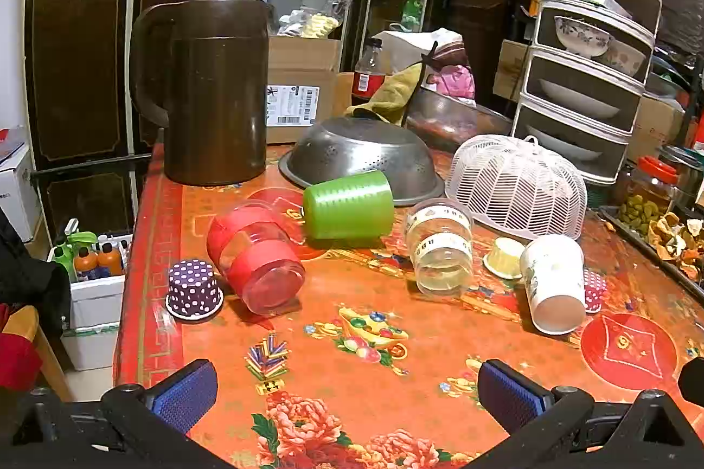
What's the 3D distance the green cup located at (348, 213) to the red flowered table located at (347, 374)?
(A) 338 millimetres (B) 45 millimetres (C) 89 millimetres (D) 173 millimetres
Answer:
(D)
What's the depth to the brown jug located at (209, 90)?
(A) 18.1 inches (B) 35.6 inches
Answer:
(A)
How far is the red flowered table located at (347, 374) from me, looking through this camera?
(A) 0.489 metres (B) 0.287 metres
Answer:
(B)
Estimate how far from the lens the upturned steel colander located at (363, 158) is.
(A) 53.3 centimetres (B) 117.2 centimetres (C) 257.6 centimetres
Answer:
(A)
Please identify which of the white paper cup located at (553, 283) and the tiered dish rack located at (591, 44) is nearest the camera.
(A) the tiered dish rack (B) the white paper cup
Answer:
(B)
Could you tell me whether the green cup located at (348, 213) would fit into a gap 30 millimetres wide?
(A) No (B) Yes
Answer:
(A)
